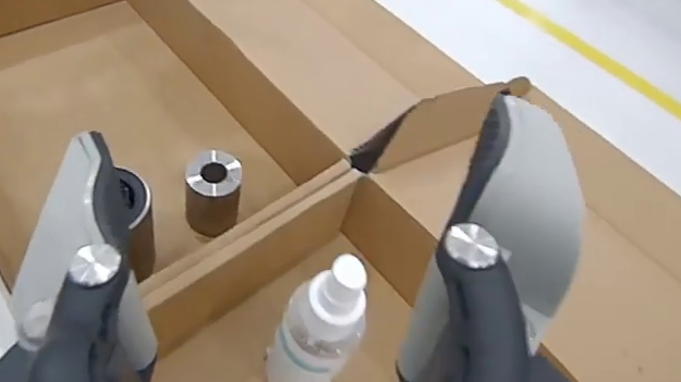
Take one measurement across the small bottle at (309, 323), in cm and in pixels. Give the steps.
Physical size ≈ 4.0 cm
Edges: (283, 310), (357, 347)
Apparent size = sqrt((357 - 283)^2 + (347 - 310)^2) = 83 px
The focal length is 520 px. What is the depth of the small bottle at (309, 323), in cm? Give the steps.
Distance from the camera = focal length * physical size / apparent size = 520 * 4.0 / 83 = 25.1 cm
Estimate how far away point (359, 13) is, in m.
0.601
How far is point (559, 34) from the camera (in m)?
1.805
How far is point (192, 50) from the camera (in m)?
0.466
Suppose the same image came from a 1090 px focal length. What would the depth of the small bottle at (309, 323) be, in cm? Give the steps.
Distance from the camera = focal length * physical size / apparent size = 1090 * 4.0 / 83 = 52.5 cm
